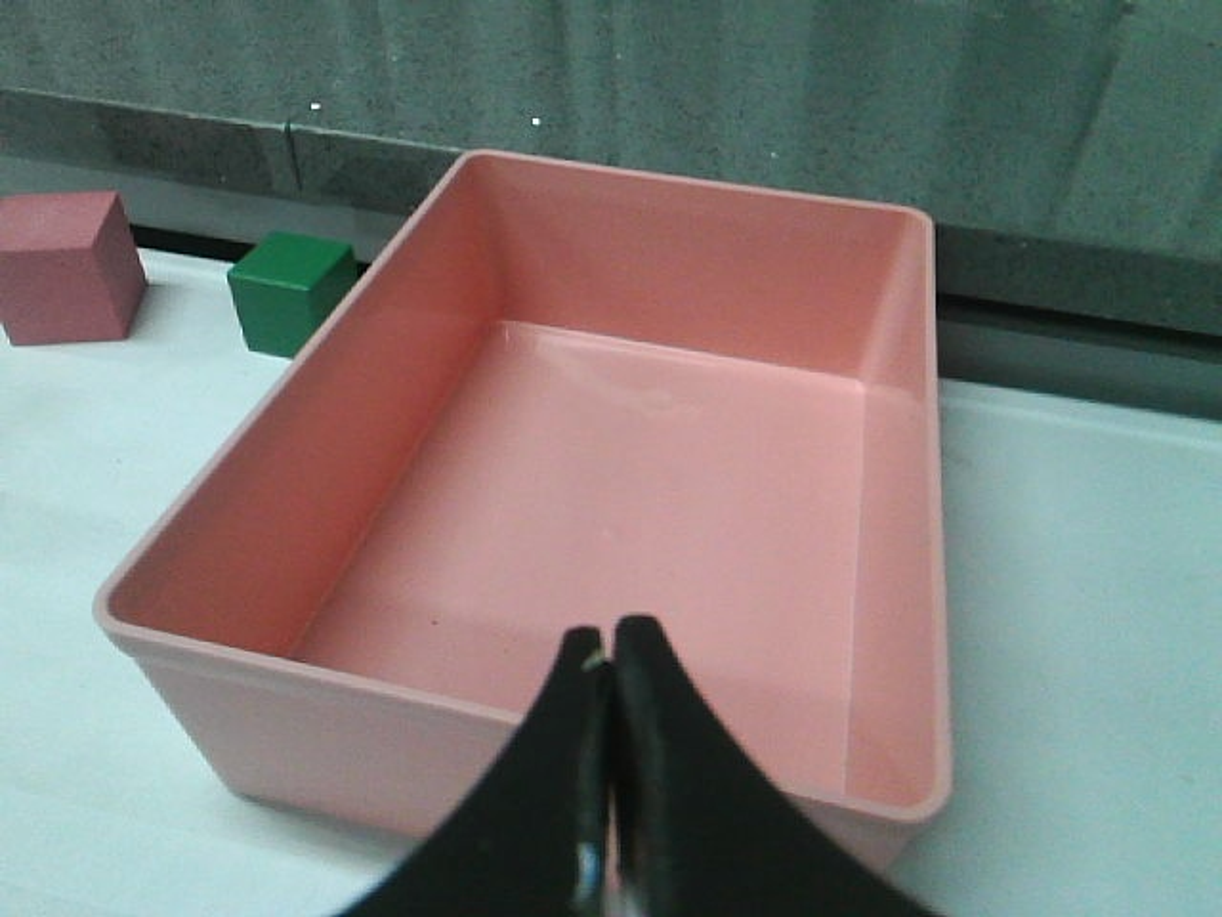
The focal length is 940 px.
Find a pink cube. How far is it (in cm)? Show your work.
Position in the image: (73, 281)
Edges: (67, 194), (75, 341)
Span in the image = √((75 - 67)² + (341 - 194)²) = 147 px
Actual span ≈ 8.1 cm
Depth = focal length · actual span / span in the image = 940 · 8.1 / 147 = 51.8 cm
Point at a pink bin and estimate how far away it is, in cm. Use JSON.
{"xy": [604, 396], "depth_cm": 50.4}
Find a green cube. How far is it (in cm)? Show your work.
Position in the image: (294, 277)
Edges: (243, 334), (325, 238)
Span in the image = √((325 - 243)² + (334 - 238)²) = 126 px
Actual span ≈ 6.9 cm
Depth = focal length · actual span / span in the image = 940 · 6.9 / 126 = 51.5 cm
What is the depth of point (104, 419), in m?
0.479
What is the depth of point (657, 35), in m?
0.659
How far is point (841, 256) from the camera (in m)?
0.479
